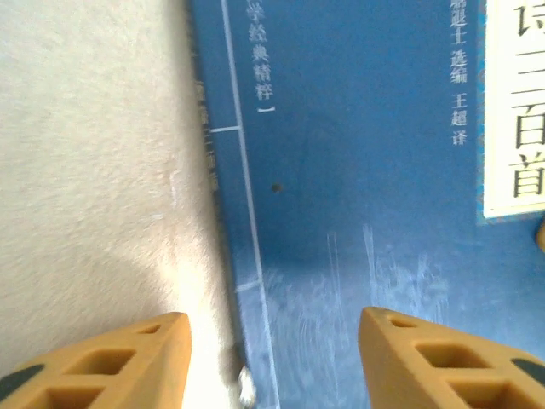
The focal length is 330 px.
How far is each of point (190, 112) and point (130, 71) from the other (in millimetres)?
19

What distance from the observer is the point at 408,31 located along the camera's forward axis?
0.096 metres

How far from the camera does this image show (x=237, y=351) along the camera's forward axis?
12.0 cm

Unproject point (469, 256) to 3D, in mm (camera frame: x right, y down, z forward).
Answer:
(69, 19, 114)

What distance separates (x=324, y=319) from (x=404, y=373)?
0.049m

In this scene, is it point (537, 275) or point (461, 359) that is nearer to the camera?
point (461, 359)

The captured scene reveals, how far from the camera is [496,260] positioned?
11.5 cm

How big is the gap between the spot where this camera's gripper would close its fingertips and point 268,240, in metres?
0.024

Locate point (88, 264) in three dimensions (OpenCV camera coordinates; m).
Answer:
(-0.046, 0.016, 0.084)

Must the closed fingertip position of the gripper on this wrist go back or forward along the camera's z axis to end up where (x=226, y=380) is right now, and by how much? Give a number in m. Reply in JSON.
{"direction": "forward", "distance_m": 0.024}

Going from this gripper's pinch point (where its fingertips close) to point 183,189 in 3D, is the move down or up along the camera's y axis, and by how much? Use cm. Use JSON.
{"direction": "up", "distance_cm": 3.8}

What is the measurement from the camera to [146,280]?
9.5 centimetres

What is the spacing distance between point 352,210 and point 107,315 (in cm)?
7.7

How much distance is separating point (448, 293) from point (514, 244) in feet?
0.095

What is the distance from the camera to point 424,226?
0.358 feet

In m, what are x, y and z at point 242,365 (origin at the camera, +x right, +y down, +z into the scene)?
(-0.010, 0.060, 0.121)

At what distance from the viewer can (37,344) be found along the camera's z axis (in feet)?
0.258

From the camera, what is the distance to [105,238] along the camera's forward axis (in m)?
0.086

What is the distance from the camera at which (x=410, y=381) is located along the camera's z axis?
61 millimetres

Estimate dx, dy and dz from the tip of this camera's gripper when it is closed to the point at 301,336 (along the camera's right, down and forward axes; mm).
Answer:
(10, 11, 17)

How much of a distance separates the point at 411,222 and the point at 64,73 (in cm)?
10.6

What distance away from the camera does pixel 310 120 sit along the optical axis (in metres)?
0.097

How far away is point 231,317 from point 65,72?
88 mm

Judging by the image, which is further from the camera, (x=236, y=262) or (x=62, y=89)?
(x=236, y=262)

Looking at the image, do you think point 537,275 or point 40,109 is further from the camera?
point 537,275
